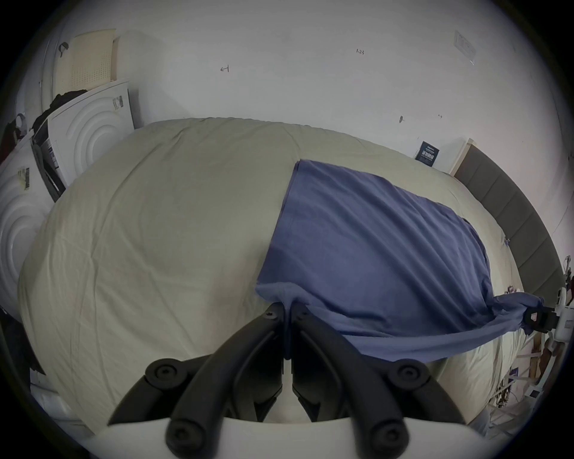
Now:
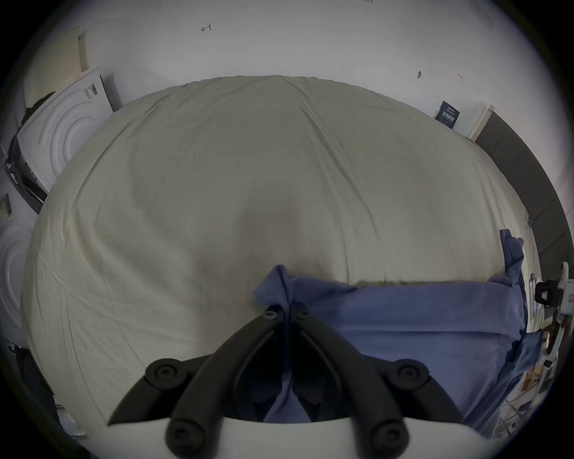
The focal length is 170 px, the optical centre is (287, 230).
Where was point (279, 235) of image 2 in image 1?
[271, 235]
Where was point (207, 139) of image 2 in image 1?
[228, 175]
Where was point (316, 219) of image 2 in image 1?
[293, 230]
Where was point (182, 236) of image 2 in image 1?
[215, 232]
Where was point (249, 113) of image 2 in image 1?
[256, 158]
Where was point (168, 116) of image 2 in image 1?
[194, 149]
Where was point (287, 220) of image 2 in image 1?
[276, 229]
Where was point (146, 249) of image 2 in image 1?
[188, 237]
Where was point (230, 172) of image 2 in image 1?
[244, 200]
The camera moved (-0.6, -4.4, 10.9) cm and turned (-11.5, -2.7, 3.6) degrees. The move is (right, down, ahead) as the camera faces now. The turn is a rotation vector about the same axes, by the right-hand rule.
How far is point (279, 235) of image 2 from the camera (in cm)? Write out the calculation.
Same point in image 1: (271, 235)
Lens distortion: small
Without the rotation = (271, 235) rotated by (11.5, 2.7, -3.6) degrees = (278, 201)
Parallax in y = 201 − 235 = -34 px
Pixels from centre = 201 − 230 = -29 px
Depth = (focal length × move down − pixels from centre × move ahead) ÷ parallax = (170 × (-4.4) − (-29) × 10.9) ÷ (-34) = (-748 − (-316.1)) ÷ (-34) = -431.9 ÷ (-34) = 12.7 cm
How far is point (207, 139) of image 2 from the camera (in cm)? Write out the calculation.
Same point in image 1: (228, 175)
Lens distortion: too large to triangulate
Depth by eye ≈ 20.0 cm
